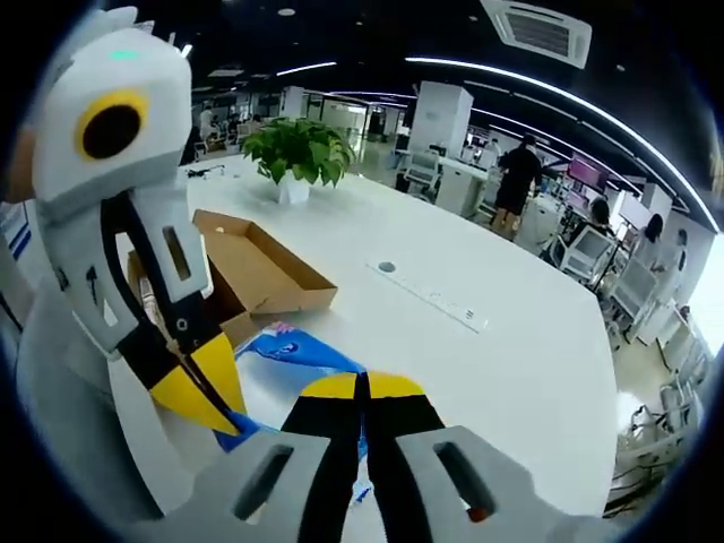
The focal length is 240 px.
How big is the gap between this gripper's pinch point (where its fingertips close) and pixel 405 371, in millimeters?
222

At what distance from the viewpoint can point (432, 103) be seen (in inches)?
170.15

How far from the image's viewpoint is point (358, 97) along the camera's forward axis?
17.250ft

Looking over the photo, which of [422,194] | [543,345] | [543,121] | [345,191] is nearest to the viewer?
[543,345]

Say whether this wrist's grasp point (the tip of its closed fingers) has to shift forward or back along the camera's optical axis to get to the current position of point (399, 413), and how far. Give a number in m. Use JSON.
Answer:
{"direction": "back", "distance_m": 0.058}

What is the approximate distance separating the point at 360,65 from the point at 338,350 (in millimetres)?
5916

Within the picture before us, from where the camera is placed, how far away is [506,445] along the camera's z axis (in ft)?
0.710

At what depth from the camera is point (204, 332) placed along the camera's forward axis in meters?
0.086

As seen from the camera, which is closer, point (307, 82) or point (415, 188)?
point (415, 188)

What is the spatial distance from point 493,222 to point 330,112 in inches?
209.03

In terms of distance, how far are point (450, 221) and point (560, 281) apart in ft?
1.631

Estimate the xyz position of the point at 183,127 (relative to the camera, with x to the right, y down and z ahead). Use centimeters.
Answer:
(-7.1, -5.5, 6.2)

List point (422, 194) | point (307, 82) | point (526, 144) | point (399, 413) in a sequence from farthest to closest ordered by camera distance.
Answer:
point (307, 82) → point (422, 194) → point (526, 144) → point (399, 413)

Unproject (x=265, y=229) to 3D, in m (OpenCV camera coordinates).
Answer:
(-0.264, -0.104, 0.605)

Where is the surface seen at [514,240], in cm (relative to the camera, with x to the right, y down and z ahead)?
(183.0, -32.7, 245.1)

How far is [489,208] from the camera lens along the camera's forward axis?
2.629m

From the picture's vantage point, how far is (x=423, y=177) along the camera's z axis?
9.969 ft

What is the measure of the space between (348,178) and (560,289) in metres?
1.082

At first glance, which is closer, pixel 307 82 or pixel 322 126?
pixel 322 126

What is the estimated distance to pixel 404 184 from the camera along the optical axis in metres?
3.583

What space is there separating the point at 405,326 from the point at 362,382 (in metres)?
0.307

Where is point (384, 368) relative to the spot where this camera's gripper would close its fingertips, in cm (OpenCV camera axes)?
(2.0, 9.0, 19.4)

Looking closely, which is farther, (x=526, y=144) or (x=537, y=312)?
(x=526, y=144)

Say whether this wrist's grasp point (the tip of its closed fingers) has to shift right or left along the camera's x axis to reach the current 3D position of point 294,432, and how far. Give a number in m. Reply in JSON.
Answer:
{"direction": "left", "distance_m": 0.033}

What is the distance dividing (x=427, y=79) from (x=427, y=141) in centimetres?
164.8

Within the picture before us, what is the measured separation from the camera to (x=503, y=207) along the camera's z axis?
2.278 metres

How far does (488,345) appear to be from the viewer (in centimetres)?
37.7
